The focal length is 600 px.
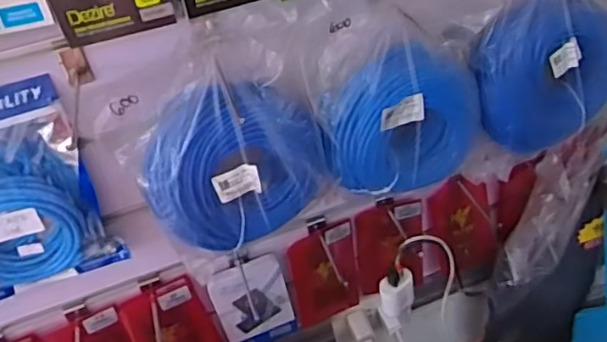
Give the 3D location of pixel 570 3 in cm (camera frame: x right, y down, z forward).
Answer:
(27.7, -17.3, 58.8)

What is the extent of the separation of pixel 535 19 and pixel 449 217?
30.2 centimetres

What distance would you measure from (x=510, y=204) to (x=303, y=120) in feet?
1.24

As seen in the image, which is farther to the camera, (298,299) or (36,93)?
(298,299)

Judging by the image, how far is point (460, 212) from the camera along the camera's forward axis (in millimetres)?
799

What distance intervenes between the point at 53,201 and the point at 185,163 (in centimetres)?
13.5

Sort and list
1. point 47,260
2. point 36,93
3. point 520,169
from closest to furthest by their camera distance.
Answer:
point 36,93 → point 47,260 → point 520,169

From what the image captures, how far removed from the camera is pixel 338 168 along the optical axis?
0.61 metres

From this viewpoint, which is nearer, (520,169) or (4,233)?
(4,233)

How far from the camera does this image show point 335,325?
905mm

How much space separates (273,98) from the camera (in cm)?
54.9

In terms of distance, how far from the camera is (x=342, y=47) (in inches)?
22.15

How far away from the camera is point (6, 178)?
1.871 feet

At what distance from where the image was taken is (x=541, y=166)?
763 mm

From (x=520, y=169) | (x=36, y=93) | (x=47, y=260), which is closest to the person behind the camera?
(x=36, y=93)

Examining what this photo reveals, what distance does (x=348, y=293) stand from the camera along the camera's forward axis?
83.5cm

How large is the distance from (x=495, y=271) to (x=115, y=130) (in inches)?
21.41

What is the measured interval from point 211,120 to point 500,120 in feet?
1.03

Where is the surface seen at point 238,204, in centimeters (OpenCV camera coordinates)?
(-6.3, 3.2, 61.0)

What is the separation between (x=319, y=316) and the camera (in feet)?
2.74

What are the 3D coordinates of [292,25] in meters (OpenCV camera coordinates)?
(-0.010, -0.134, 0.539)

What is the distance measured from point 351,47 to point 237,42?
0.11 metres

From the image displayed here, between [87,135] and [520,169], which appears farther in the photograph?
[520,169]
